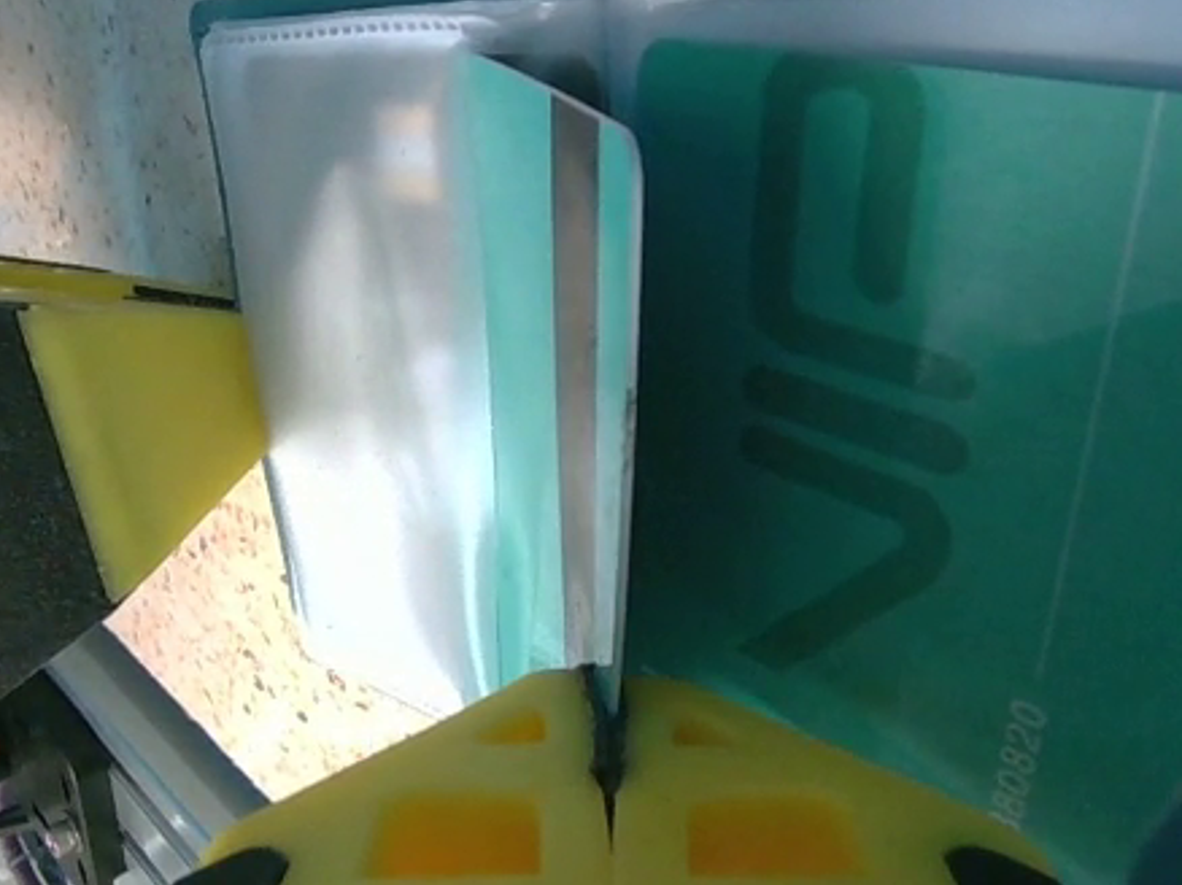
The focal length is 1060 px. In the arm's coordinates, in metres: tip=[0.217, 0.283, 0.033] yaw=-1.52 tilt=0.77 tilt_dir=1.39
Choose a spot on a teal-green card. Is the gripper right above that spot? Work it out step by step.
Teal-green card: at (991, 341)
Spot straight below the gripper: (762, 628)
Gap right in the image ≈ 0.021 m
Gap up in the image ≈ 0.035 m
Image right, in the arm's axes = (cos(yaw), sin(yaw)) = (cos(-1.52), sin(-1.52)) = (0.051, -0.999)
Image up, in the arm's axes = (-sin(yaw), cos(yaw)) = (0.999, 0.051)
Move = gap right × image right + gap up × image up = 0.021 × (0.051, -0.999) + 0.035 × (0.999, 0.051) = (0.036, -0.019) m
Goal = tip + move = (0.217, 0.283) + (0.036, -0.019) = (0.253, 0.264) m
Length of the move = √(0.036² + (-0.019)²) = 0.041 m
Lined up (within 0.02 m)? 0.041 ≥ 0.02, so no
